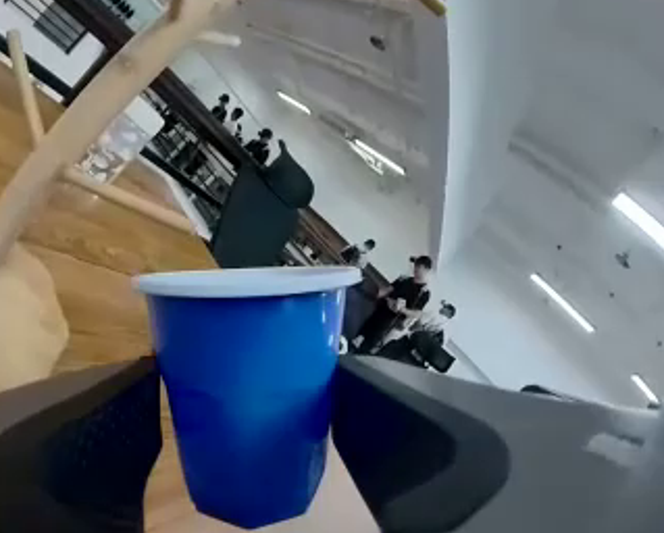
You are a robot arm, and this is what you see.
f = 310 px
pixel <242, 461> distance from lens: 0.078m
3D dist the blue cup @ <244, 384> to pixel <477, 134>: 3.067m
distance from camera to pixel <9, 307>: 0.137m
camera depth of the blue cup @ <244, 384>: 0.073m
